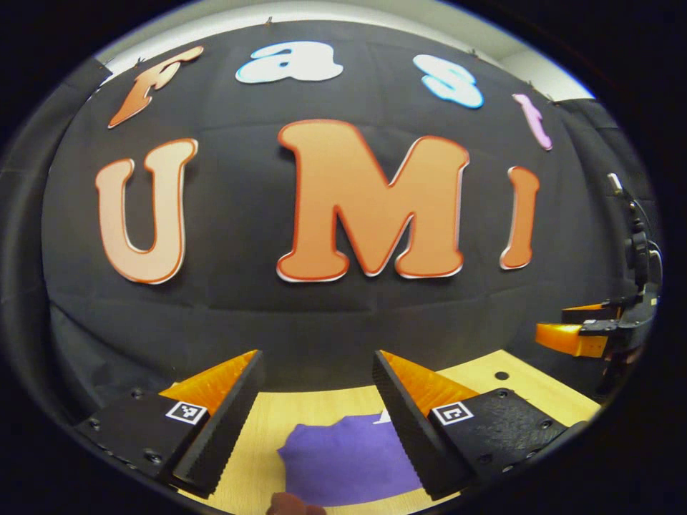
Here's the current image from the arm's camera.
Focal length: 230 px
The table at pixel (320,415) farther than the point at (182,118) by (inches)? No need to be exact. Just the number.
5
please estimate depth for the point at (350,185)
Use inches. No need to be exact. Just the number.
15
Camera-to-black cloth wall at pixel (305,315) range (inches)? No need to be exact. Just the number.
17
